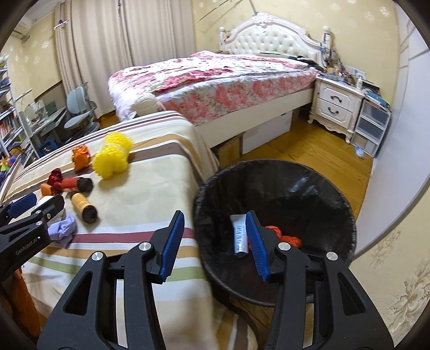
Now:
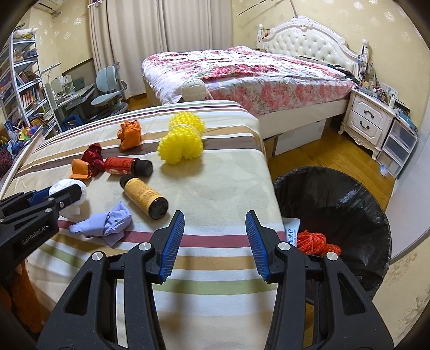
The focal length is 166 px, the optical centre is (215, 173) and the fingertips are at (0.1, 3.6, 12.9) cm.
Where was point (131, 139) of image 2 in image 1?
[80, 161]
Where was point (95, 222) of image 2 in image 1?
[52, 229]
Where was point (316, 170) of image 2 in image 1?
[257, 163]
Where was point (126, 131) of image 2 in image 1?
[76, 155]
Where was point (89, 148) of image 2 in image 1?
[52, 173]
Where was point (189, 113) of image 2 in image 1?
[115, 133]
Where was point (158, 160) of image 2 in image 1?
[97, 176]
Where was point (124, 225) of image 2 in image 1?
[71, 230]
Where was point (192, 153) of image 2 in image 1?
[119, 167]
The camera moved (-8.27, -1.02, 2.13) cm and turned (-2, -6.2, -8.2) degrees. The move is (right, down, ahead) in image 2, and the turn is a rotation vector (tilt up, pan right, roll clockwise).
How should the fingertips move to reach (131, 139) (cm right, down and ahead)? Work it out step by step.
Same point in image 1: (80, 161)
Lens distortion: too large to triangulate
Estimated depth ~ 22.5 cm
Right of the camera ~ -12.7 cm
Down from the camera ~ -5.3 cm
Offset = (right, down, depth) - fingertips = (-12.7, -5.3, 22.5) - (0.1, 3.6, 12.9) = (-12.8, -8.9, 9.6) cm
Between the fingers? no
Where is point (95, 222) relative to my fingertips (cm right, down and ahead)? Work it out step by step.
Same point in image 1: (52, 229)
Lens distortion: too large to triangulate
Estimated depth ~ 12.2 cm
Right of the camera ~ -11.4 cm
Down from the camera ~ 4.6 cm
Offset = (right, down, depth) - fingertips = (-11.4, 4.6, 12.2) - (0.1, 3.6, 12.9) = (-11.5, 1.0, -0.7) cm
Between the fingers? no
